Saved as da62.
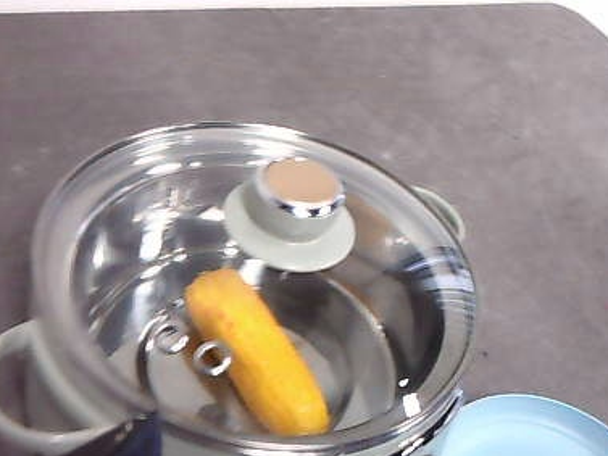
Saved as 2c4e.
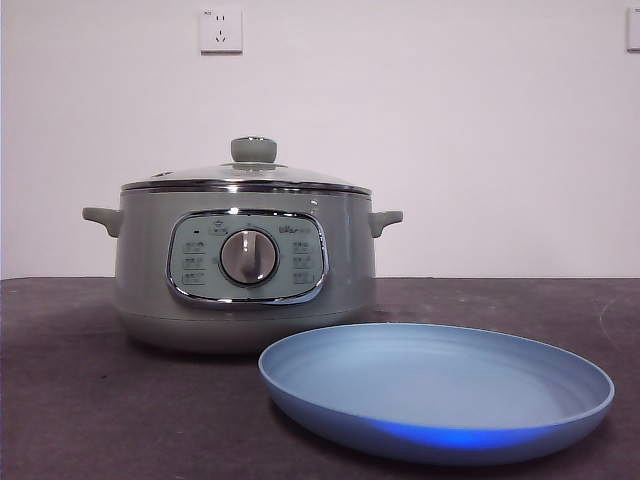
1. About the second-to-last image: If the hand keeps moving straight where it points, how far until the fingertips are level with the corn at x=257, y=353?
Around 0.268 meters to go.
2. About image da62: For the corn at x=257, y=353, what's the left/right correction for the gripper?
0.089 meters left, more or less.
